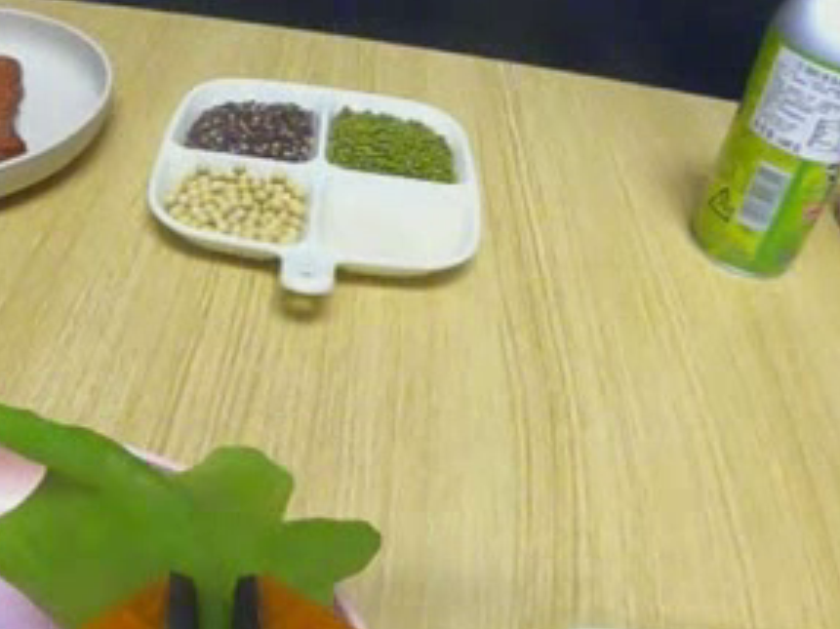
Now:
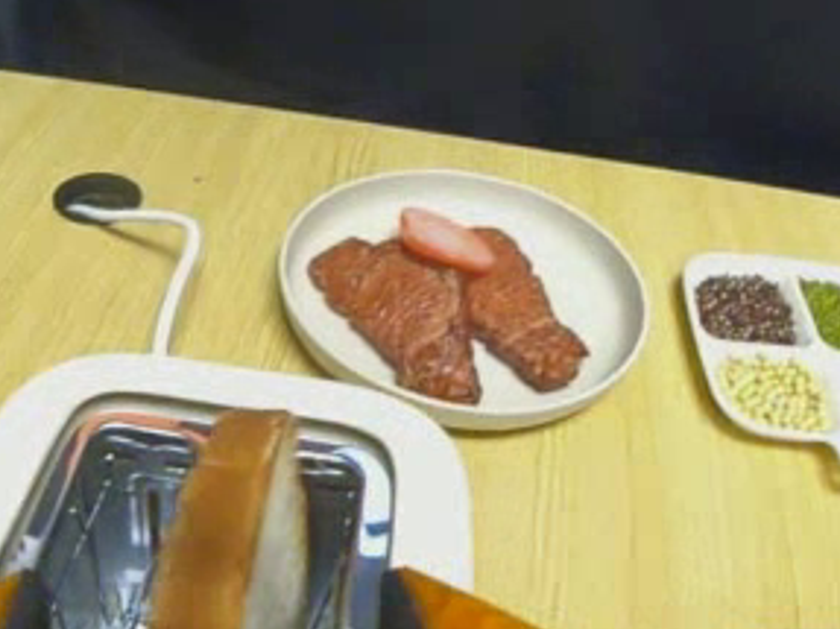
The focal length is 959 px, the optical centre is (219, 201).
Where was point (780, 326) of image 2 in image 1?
[288, 146]
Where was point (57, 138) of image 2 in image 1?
out of view
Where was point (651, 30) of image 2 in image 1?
out of view
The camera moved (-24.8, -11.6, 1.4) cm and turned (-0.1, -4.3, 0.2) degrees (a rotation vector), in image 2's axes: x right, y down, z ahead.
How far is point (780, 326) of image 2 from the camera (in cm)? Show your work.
Same point in image 1: (288, 146)
Lens distortion: too large to triangulate
Depth ~ 47.7 cm
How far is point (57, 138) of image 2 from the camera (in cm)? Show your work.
Same point in image 1: out of view, so can't triangulate
Depth ~ 63.8 cm
